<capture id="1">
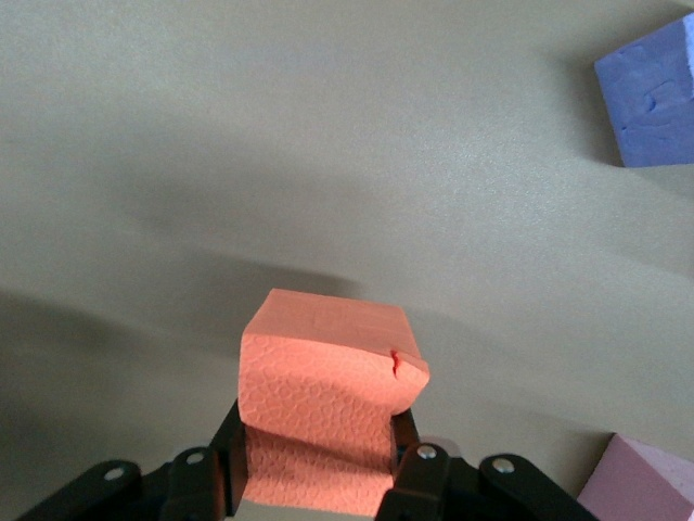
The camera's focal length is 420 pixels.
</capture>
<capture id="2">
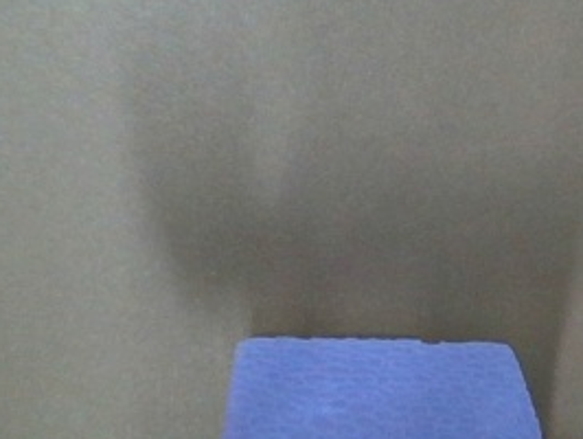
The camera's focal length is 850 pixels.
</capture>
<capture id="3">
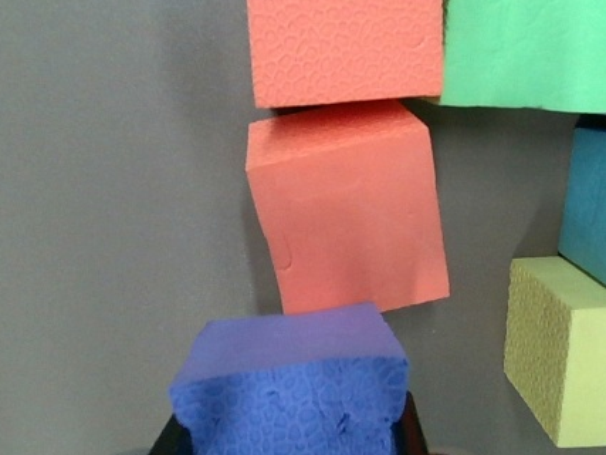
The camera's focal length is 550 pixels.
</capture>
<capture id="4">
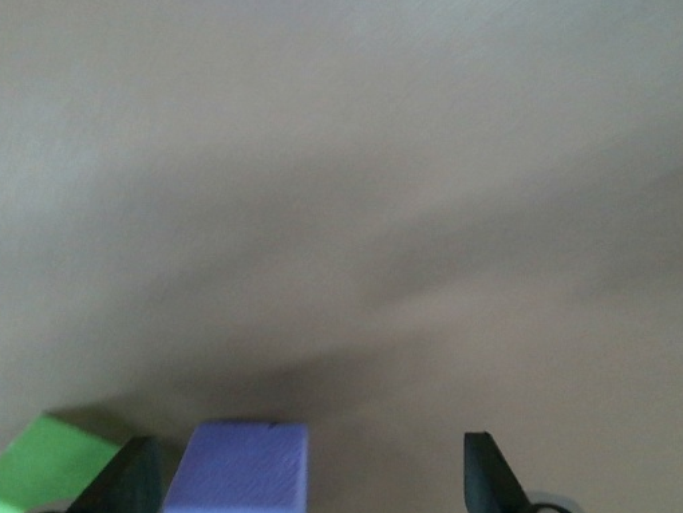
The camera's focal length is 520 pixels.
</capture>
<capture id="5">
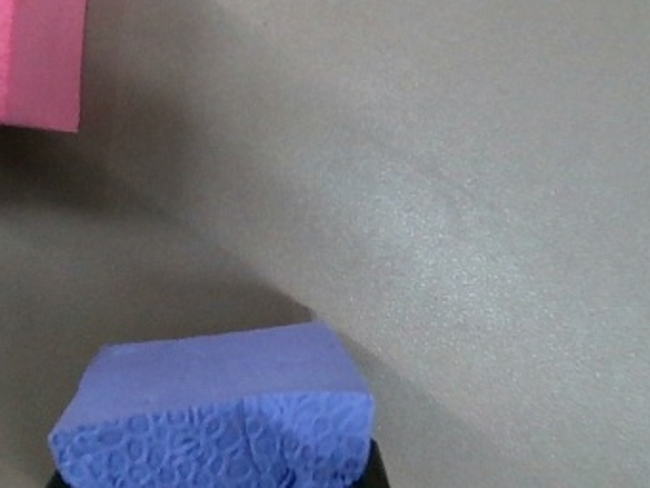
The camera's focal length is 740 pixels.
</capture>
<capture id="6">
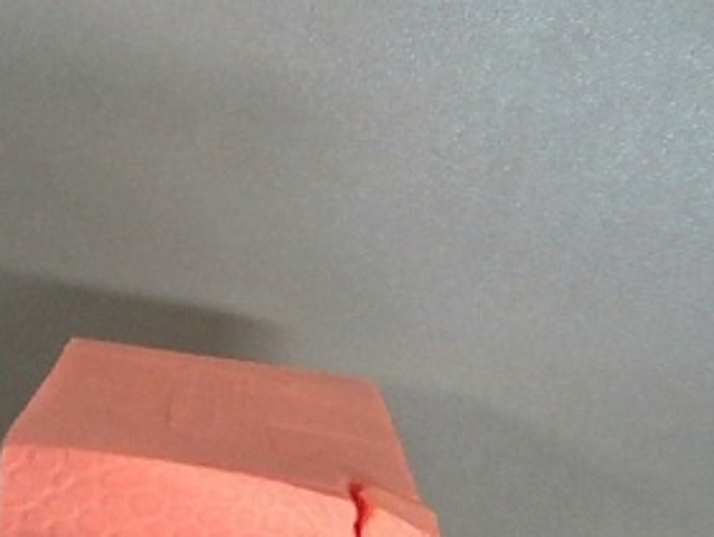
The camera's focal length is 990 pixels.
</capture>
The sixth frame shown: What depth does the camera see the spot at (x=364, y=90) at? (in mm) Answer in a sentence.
The depth is 231 millimetres.

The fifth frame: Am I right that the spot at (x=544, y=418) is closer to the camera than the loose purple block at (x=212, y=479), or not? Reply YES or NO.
NO

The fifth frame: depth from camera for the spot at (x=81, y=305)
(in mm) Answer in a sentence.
I'd say 196 millimetres.

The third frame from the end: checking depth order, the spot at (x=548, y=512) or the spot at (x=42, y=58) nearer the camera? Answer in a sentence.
It's the spot at (x=548, y=512).

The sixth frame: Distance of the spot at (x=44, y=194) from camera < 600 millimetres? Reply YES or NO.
YES

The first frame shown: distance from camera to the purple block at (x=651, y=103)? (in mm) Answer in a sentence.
It's 188 millimetres away.

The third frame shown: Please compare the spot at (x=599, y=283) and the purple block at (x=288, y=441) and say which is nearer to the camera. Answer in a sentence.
That would be the purple block at (x=288, y=441).

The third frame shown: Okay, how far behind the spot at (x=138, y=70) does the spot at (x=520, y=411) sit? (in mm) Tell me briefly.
50 millimetres.

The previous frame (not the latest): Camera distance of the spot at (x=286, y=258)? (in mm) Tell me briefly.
Roughly 200 millimetres from the viewpoint.

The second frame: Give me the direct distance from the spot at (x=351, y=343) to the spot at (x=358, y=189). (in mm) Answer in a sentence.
The distance is about 36 millimetres.

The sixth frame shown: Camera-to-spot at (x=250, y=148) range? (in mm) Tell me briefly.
Roughly 231 millimetres.

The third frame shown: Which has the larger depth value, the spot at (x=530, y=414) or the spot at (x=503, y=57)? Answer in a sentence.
The more distant is the spot at (x=530, y=414).

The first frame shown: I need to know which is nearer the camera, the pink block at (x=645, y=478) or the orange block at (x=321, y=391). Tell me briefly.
Going with the orange block.

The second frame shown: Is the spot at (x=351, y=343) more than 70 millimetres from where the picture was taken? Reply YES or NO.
YES

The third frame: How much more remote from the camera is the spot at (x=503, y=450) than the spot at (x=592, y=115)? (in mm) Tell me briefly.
Close to 50 millimetres.

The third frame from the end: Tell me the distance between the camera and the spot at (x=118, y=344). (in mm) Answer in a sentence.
Its depth is about 264 millimetres.

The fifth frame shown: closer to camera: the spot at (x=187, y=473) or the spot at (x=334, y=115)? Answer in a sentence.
I'd say the spot at (x=187, y=473).

